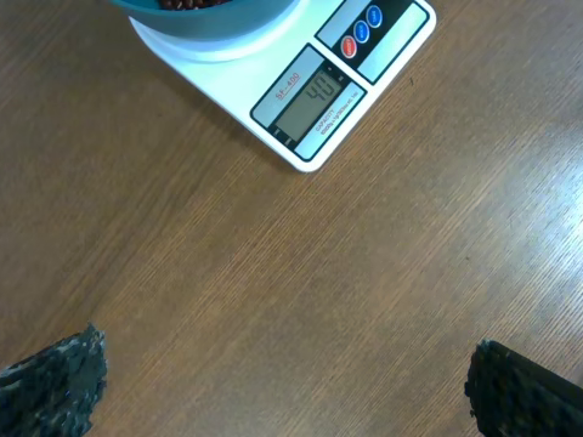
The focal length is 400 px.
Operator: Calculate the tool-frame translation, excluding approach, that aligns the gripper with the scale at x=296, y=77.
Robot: It's 0.3 centimetres right and 3.9 centimetres up in the gripper's frame.
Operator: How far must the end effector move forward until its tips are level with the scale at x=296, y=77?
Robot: It's 22.8 centimetres.
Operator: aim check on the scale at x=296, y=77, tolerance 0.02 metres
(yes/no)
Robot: no
